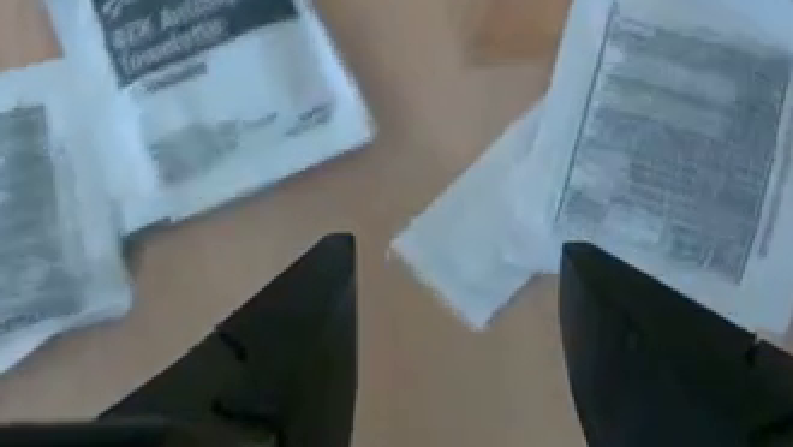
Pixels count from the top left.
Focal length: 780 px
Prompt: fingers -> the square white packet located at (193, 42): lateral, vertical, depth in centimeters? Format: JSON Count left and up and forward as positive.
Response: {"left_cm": 4.8, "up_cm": 2.2, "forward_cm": 4.5}

